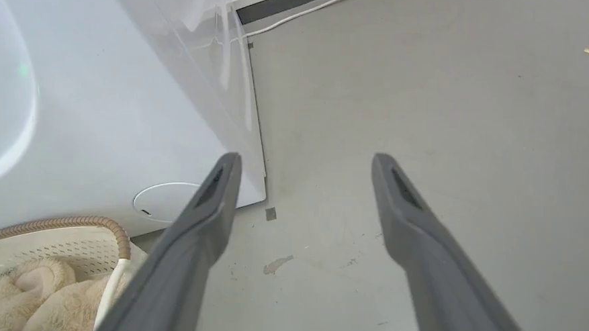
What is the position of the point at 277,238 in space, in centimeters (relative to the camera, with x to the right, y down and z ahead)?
(-2.8, 11.1, 50.9)

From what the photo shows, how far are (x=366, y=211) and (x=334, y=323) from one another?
158mm

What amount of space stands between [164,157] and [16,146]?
15.1cm

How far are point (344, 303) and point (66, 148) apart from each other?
0.37 m

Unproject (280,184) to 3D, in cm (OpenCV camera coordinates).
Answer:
(-2.5, 3.2, 55.7)

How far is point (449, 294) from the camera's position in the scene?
6.9 centimetres

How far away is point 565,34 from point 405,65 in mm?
286

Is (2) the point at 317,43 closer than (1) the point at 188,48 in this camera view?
No

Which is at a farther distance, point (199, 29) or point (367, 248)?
point (367, 248)

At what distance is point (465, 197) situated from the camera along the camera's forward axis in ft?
1.53

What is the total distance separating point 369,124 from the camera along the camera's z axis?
575 mm

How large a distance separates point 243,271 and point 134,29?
0.36m

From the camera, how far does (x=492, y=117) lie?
0.52m

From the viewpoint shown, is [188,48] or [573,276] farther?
[573,276]

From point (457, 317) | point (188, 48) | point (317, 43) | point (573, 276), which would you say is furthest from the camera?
point (317, 43)

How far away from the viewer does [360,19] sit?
73.1 centimetres

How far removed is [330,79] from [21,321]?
24.00 inches

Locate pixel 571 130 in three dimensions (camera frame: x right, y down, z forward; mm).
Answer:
(410, -51, 473)

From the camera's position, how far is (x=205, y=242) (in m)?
0.08

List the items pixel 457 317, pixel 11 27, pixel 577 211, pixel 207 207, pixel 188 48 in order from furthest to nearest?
pixel 577 211 → pixel 188 48 → pixel 11 27 → pixel 207 207 → pixel 457 317

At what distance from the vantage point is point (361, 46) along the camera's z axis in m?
0.68

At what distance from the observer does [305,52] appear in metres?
0.72

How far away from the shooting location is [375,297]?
430mm
